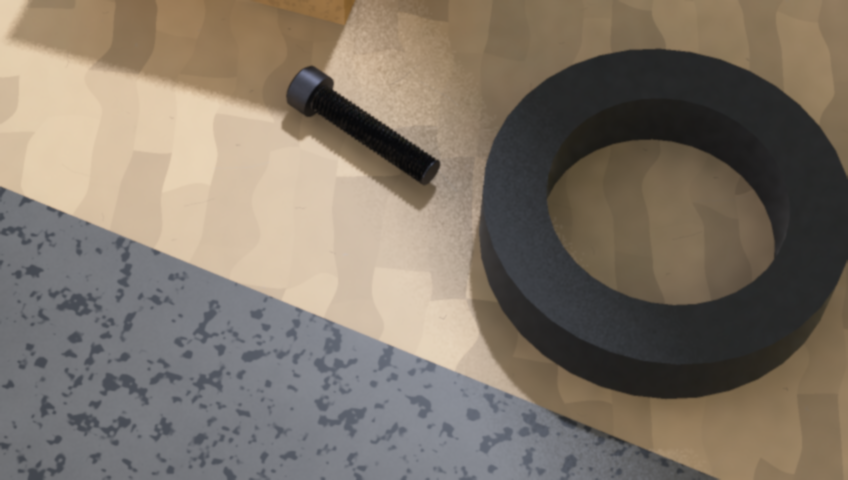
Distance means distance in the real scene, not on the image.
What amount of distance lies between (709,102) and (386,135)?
105 millimetres

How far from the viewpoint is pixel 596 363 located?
521mm

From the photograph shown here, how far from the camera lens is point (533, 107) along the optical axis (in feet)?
1.822

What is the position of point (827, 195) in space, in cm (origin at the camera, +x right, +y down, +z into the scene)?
(12.6, -1.4, 54.1)

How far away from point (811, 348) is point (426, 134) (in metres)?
0.144

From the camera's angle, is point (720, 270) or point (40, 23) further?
point (40, 23)

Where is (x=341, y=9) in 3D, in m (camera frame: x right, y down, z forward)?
(-0.028, -0.079, 0.593)

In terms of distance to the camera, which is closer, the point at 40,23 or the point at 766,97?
the point at 766,97

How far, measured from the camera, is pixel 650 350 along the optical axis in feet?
1.678

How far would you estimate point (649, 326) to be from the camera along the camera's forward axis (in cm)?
51.6

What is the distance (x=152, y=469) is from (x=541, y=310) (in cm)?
12.5

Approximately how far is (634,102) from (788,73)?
69 millimetres

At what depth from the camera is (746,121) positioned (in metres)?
0.554

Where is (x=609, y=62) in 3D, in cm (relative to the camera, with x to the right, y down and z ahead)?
(6.1, -5.8, 56.5)

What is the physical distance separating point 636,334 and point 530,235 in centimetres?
4.6

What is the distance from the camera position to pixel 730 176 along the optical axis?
22.52 inches

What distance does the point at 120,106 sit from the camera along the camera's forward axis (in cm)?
58.1

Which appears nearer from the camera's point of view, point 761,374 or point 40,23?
point 761,374

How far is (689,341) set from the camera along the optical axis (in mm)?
513

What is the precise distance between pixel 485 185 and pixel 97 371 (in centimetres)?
13.3

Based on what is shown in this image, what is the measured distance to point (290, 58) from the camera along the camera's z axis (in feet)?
1.945
